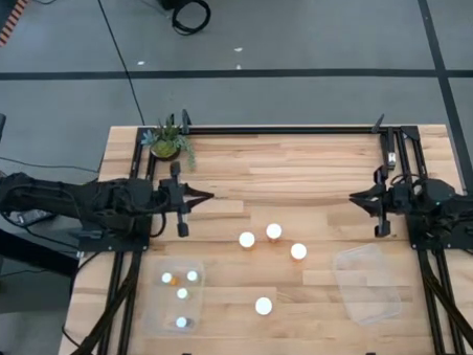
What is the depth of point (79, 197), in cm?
73.6
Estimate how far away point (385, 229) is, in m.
0.803
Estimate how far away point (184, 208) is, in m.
0.795
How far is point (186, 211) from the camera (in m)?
0.796
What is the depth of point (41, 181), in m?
0.743
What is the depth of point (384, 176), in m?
0.850
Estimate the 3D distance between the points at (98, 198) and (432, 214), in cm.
80.9
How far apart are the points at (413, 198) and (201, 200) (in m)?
0.533
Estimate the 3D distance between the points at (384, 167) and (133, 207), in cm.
61.0
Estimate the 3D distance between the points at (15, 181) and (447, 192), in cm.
98.2
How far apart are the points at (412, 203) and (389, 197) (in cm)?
6.2
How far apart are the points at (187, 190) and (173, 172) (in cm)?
5.4
